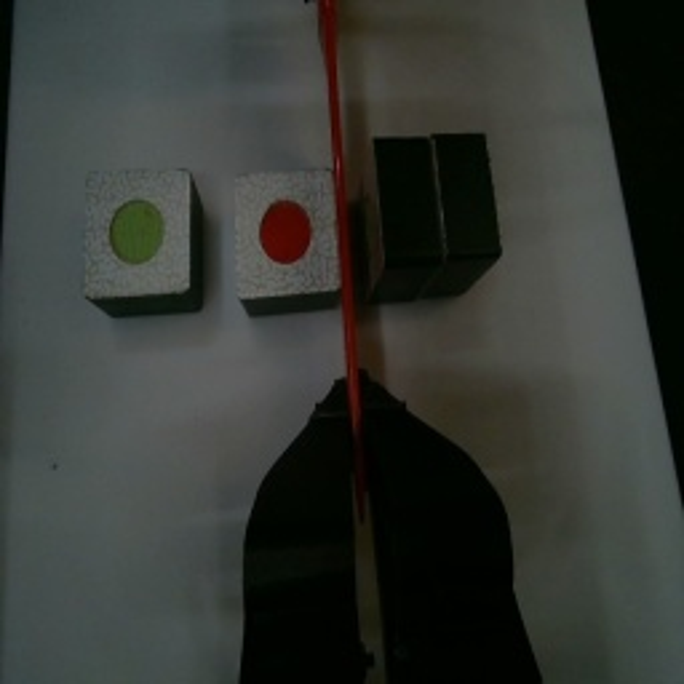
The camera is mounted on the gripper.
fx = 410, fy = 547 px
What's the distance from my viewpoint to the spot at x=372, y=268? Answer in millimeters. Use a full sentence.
The camera sees the spot at x=372, y=268 at a depth of 146 mm.
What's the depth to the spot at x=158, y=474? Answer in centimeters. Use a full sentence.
The distance between the lens and the spot at x=158, y=474 is 15.1 cm.
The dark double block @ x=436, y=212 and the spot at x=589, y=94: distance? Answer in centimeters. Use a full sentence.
A string stretched from the dark double block @ x=436, y=212 to the spot at x=589, y=94 would measure 11.3 cm.
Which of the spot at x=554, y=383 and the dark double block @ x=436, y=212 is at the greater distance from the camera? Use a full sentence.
Checking the spot at x=554, y=383 against the dark double block @ x=436, y=212, the farther from the camera turns out to be the spot at x=554, y=383.
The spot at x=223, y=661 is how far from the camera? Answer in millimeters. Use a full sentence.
Looking through the camera, the spot at x=223, y=661 is about 145 mm away.
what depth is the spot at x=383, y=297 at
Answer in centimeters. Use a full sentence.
From the lens, the spot at x=383, y=297 is about 15.7 cm away.
